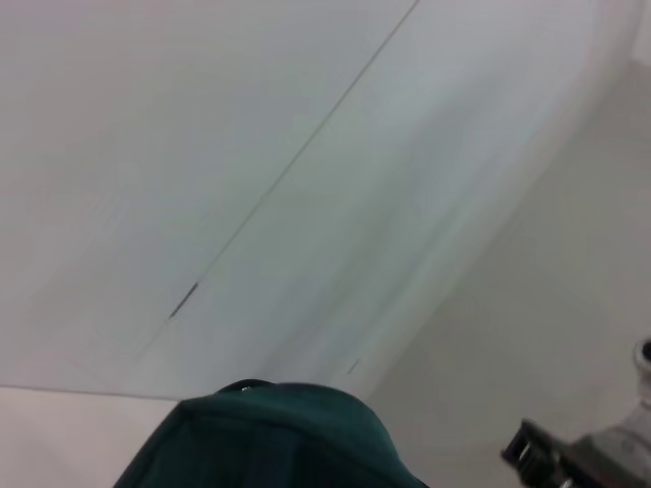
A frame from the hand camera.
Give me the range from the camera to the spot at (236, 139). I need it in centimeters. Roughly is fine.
55 centimeters

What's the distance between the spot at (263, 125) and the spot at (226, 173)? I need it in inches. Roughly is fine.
2 inches

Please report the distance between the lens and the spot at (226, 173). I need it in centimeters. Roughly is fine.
57 centimeters

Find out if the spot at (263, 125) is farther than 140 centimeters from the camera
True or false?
False

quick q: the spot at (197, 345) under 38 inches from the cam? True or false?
True

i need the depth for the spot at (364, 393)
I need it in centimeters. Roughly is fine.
154 centimeters

